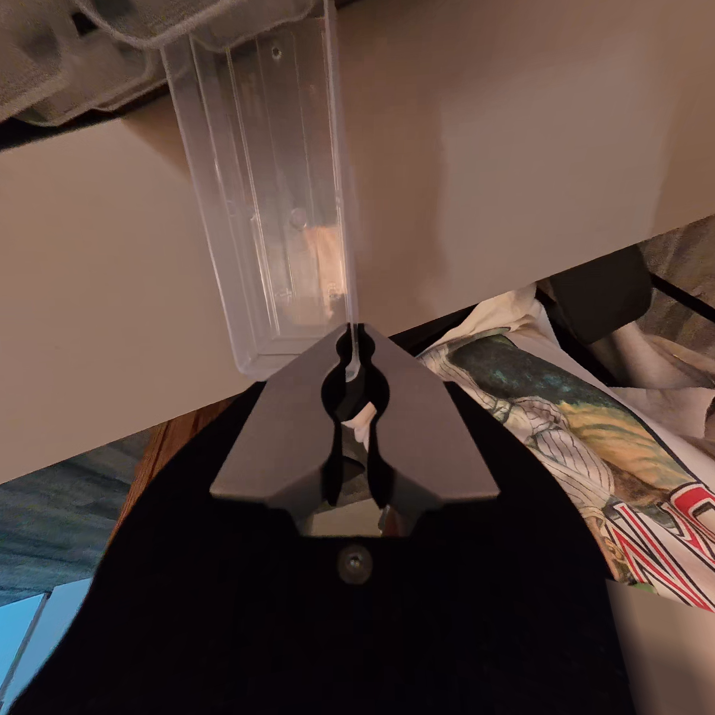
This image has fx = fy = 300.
The surface at column 656, row 285 — depth?

908 mm.

50 mm — is the surface at column 332, row 340 closer than that to the camera?

No.

How far away does the surface at column 537, row 528 sit from the point where this was shot?

59 mm.

hey which is further back, the surface at column 439, row 225 or the surface at column 452, row 397

The surface at column 439, row 225.

Which is the more faraway one, the surface at column 174, row 144 or the surface at column 565, row 464?

The surface at column 565, row 464.

